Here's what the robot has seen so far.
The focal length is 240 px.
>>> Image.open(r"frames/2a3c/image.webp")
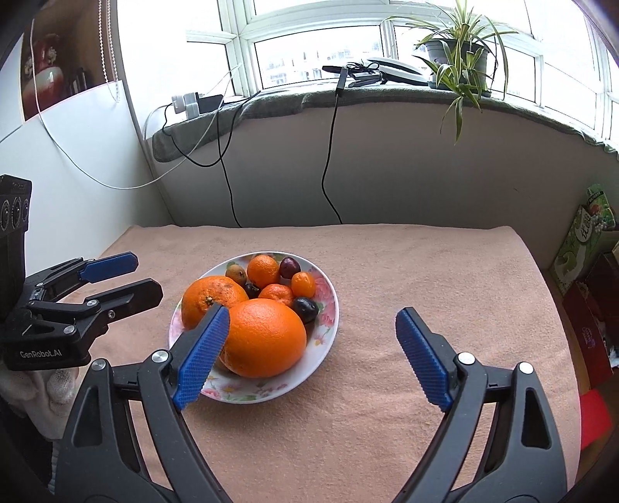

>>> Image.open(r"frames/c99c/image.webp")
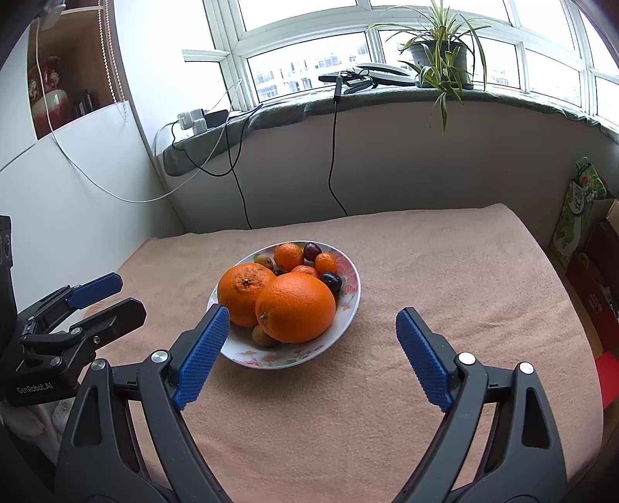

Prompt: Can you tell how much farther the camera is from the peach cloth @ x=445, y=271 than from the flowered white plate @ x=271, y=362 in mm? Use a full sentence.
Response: The offset in depth of the peach cloth @ x=445, y=271 relative to the flowered white plate @ x=271, y=362 is 62 millimetres.

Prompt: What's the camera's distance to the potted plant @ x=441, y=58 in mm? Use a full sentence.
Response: From the look of it, the potted plant @ x=441, y=58 is 249 millimetres from the camera.

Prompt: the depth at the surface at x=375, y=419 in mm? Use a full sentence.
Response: From the look of it, the surface at x=375, y=419 is 148 millimetres from the camera.

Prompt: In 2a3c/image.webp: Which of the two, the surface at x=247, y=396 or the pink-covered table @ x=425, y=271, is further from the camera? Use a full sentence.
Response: Of the pair the surface at x=247, y=396 and the pink-covered table @ x=425, y=271, the one farther out is the pink-covered table @ x=425, y=271.

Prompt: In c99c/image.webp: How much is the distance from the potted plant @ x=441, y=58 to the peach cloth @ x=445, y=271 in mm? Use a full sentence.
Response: Taking depth into account, the potted plant @ x=441, y=58 and the peach cloth @ x=445, y=271 are 333 millimetres apart.

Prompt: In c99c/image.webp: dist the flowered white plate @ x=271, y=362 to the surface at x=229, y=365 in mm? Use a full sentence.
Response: From the flowered white plate @ x=271, y=362 to the surface at x=229, y=365 it is 64 millimetres.

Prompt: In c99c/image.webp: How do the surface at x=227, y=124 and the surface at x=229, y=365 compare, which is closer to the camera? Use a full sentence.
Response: The nearer to the camera, of the surface at x=227, y=124 and the surface at x=229, y=365, is the surface at x=229, y=365.

